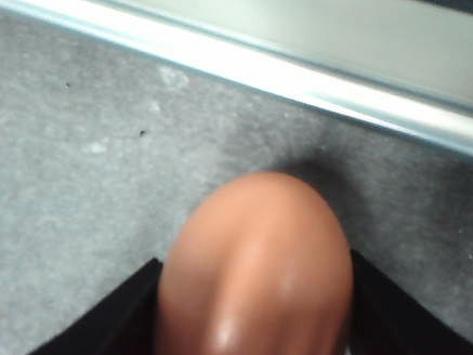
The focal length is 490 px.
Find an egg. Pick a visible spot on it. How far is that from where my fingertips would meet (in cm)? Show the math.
Where the fingertips would meet: at (254, 270), depth ≈ 12.3 cm
Egg: at (255, 285), depth ≈ 8.7 cm
Forward = object depth - fingertip depth = 8.7 - 12.3 = -3.6 cm
Right of the fingertips ≈ 0.0 cm
Down from the fingertips ≈ -0.6 cm
Total distance = √(forward² + right² + down²) = √((-3.6)² + 0.0² + (-0.6)²) = 3.6 cm
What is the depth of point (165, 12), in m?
0.107
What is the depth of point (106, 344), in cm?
8.0
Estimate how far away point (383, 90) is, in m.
0.101
